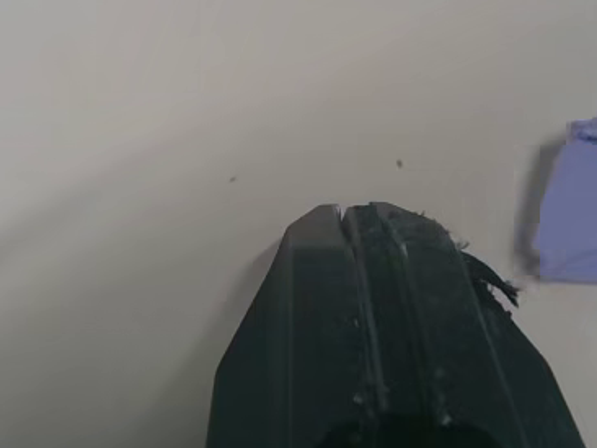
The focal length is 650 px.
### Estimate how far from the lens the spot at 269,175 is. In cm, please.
About 10.5 cm from the camera.

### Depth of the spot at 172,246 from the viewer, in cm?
I'd estimate 9.7 cm.

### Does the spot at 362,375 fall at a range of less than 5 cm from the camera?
Nope.

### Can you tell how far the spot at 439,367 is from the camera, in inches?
Maybe 2.4 in.

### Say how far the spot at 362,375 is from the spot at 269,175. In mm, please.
That's roughly 50 mm.

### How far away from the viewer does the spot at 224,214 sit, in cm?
10.0 cm, roughly.

